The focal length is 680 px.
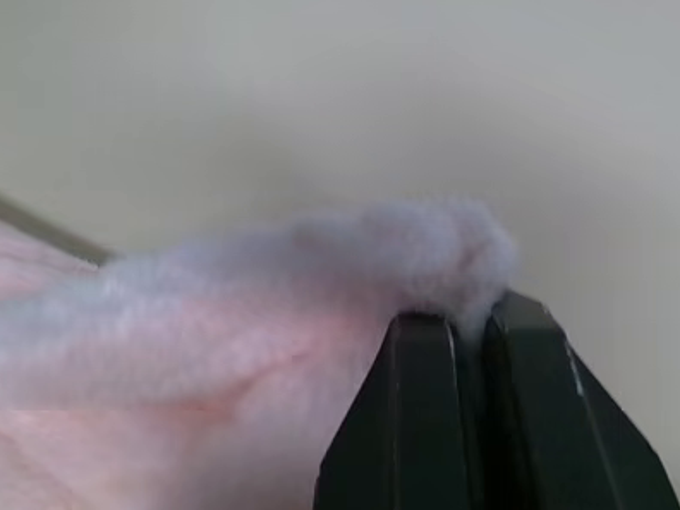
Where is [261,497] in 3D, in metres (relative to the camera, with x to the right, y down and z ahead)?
(-0.010, 0.032, 0.091)

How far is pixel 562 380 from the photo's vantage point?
0.068m

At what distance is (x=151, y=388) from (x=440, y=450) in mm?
52

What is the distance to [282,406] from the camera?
9.3cm

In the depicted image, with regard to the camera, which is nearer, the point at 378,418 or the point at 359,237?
the point at 378,418

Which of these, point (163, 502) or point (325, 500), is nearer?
point (325, 500)

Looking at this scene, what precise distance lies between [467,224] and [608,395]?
0.107ft

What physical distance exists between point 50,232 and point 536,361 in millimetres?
93

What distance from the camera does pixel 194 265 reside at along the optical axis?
0.099m

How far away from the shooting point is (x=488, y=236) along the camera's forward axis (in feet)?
0.297

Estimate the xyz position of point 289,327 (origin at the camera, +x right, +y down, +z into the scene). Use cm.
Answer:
(-0.7, 1.0, 9.5)

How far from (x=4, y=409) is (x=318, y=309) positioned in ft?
0.171

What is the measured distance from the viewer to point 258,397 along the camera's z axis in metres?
0.095

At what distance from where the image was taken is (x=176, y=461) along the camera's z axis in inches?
3.85

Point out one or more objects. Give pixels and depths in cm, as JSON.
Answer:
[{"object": "pinched tuft", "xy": [437, 253], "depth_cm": 9.0}]

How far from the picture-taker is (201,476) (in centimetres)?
9.5

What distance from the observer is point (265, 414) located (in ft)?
0.308
